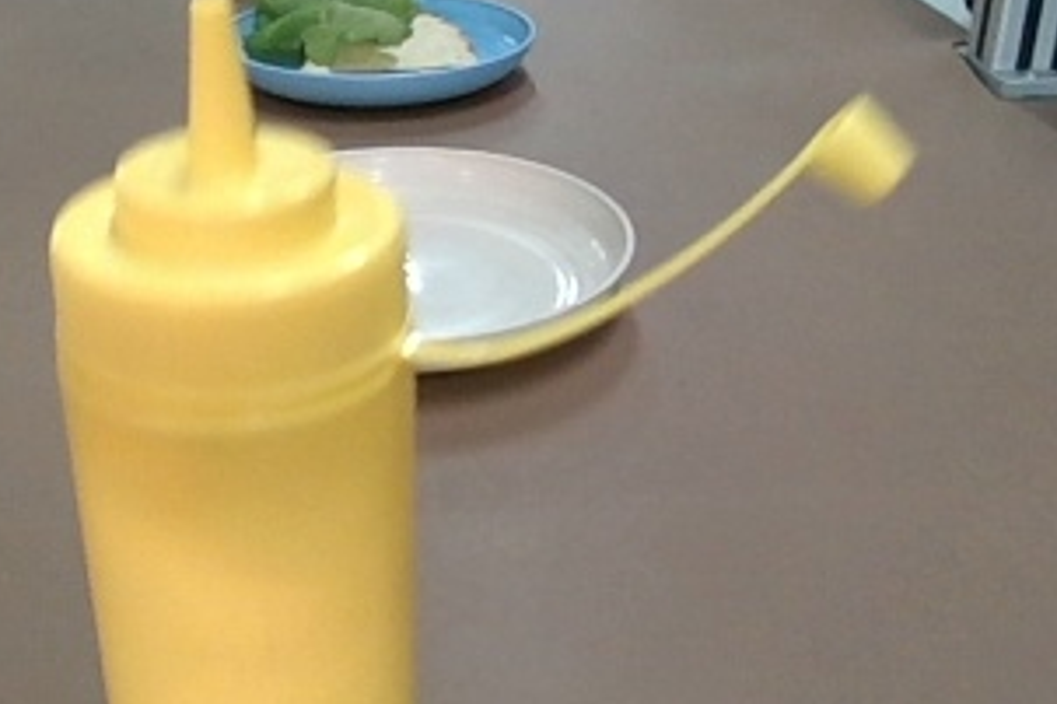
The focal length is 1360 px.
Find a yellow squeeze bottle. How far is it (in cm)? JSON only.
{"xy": [225, 274], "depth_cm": 20.9}
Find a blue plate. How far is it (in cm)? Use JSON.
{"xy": [498, 29], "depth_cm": 85.6}
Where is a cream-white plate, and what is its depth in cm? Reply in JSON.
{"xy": [512, 239], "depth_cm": 59.6}
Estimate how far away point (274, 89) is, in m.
0.79
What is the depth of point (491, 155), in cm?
64.7
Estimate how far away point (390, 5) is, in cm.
85.0
